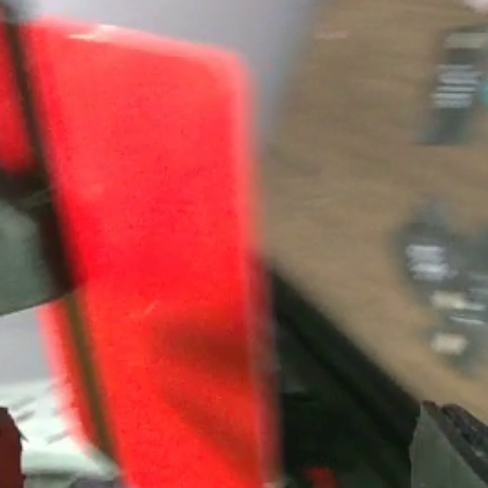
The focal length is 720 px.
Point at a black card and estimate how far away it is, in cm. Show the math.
Location: (454, 97)
Edges: (445, 143), (468, 29)
Span in pixels = √((468 − 445)² + (143 − 29)²) = 116 px
Real span ≈ 8.0 cm
Depth = focal length × real span ÷ span in pixels = 720 × 8.0 ÷ 116 = 49.7 cm
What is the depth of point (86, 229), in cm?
10.0
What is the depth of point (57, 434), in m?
0.43
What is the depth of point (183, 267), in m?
0.09
